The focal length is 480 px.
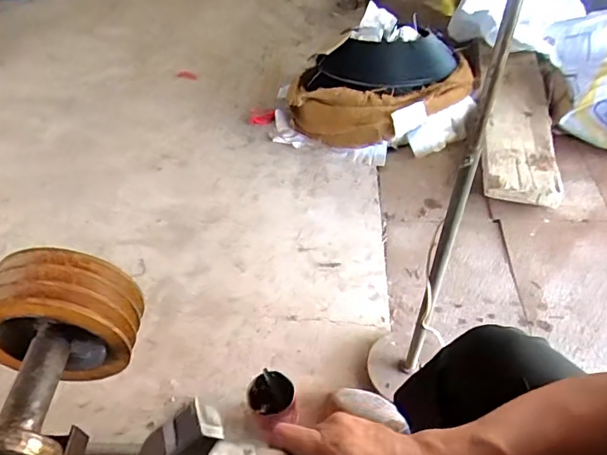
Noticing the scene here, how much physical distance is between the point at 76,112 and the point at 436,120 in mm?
1237

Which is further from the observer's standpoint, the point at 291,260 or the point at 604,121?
the point at 604,121

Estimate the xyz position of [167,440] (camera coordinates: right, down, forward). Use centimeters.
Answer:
(-7.5, 11.7, 26.3)

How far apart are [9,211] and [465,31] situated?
156.6 centimetres

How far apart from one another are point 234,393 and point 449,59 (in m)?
1.212

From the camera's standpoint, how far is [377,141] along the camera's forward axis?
1465 millimetres

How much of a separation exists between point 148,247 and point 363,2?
64.39 inches

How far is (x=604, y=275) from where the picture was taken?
1131mm

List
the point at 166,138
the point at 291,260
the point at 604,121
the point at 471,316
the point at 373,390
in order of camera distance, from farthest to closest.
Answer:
the point at 166,138
the point at 604,121
the point at 291,260
the point at 471,316
the point at 373,390

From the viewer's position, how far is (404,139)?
4.818ft

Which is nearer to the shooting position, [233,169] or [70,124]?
[233,169]

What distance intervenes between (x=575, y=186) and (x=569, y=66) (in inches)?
15.14

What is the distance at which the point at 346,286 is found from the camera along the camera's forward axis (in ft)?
3.789

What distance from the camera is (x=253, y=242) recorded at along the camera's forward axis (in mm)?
1278

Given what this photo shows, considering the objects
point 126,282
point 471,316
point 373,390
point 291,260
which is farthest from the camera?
point 291,260

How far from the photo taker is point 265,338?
1070 mm

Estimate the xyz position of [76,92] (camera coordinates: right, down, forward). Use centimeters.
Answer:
(-85.0, -50.5, 179.6)

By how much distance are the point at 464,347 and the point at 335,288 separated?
616mm

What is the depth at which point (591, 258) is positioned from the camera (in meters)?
1.162

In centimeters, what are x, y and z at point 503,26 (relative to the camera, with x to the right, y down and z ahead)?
(20.5, -20.6, 49.2)

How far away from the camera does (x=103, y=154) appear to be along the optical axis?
1.568 meters

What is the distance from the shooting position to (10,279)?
0.580 m

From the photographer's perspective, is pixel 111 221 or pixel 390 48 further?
pixel 390 48
